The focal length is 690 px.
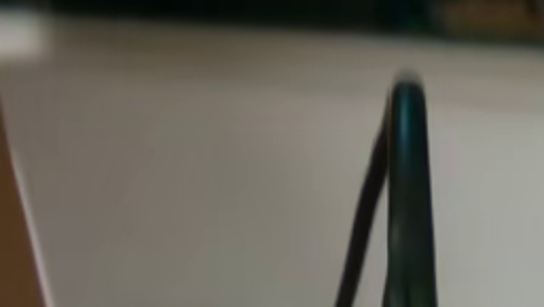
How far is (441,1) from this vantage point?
49.6cm

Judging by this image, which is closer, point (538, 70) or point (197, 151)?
point (538, 70)

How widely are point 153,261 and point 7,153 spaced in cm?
16.0

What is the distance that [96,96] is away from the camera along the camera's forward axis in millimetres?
637

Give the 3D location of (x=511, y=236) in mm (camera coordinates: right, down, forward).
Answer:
(175, 61, 485)

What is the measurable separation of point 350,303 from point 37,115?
0.331 metres

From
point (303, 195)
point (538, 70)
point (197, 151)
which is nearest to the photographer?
point (538, 70)

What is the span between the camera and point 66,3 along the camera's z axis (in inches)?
26.39

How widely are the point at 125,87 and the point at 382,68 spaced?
231 mm

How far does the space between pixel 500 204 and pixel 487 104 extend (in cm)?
7.5

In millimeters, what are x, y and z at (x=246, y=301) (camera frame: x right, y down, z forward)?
(-19, 129, 626)

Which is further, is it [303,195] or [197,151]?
[197,151]

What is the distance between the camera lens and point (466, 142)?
48.1 centimetres

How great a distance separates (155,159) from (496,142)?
29.8cm

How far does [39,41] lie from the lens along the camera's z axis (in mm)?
652

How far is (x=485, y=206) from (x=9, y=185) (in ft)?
1.407

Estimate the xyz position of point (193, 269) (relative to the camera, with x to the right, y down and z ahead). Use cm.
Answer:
(-6.5, 10.3, 64.4)

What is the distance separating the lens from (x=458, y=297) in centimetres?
52.3

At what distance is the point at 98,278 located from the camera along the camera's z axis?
2.312ft

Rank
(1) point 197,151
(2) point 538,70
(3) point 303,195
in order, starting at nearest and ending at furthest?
(2) point 538,70, (3) point 303,195, (1) point 197,151

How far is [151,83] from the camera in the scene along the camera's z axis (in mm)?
604

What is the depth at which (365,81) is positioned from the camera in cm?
50.7
